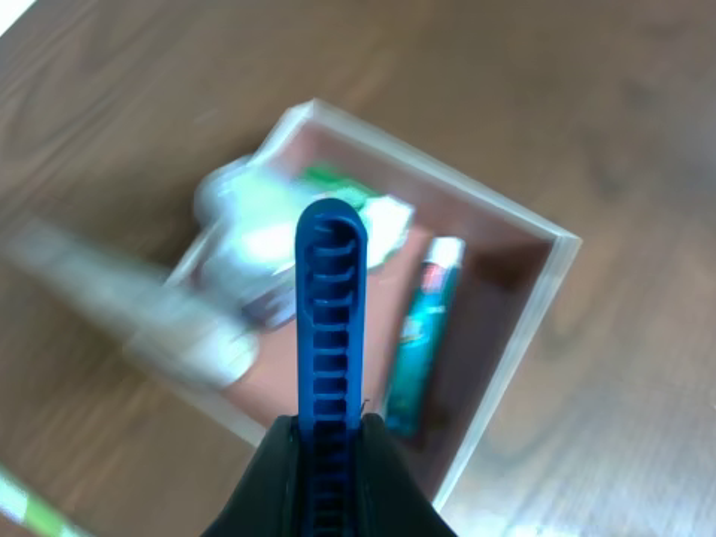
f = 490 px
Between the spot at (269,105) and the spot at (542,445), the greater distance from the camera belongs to the spot at (269,105).
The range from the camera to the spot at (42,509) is 32.5 centimeters.
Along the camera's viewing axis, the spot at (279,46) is 44.9 centimeters out.
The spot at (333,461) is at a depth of 8.3 centimeters.
